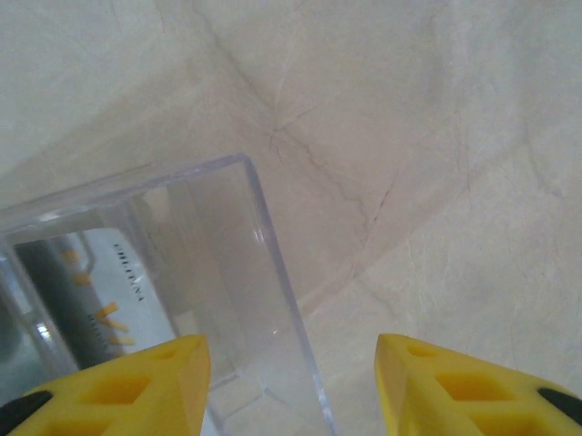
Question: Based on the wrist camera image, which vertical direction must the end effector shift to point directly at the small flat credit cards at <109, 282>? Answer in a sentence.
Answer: It has to go up to point at the small flat credit cards at <109, 282>.

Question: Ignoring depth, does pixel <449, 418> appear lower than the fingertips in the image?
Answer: Yes.

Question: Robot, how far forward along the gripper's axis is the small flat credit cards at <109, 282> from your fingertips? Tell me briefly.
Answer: Still 0.6in.

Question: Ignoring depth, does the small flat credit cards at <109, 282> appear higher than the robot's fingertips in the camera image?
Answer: Yes.

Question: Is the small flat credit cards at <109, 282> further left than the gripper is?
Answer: Yes.

